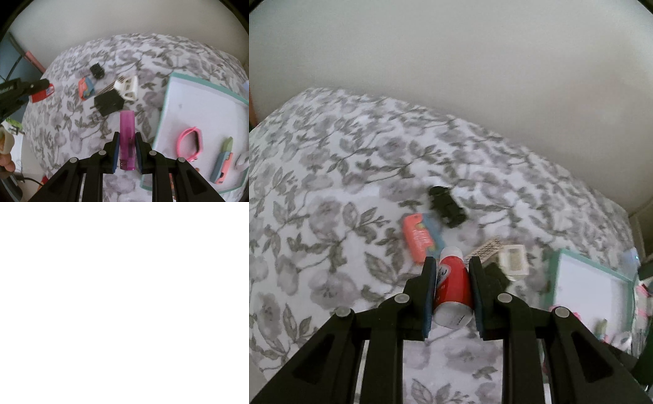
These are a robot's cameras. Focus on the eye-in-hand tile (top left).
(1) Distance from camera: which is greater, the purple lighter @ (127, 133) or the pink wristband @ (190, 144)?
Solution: The pink wristband
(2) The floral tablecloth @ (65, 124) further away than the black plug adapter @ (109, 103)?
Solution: Yes
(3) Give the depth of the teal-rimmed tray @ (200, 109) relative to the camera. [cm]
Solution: 16.0 cm
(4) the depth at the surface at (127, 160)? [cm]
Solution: 10.9 cm
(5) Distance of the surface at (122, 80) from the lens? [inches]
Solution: 8.7 in
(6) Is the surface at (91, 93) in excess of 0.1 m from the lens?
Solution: Yes
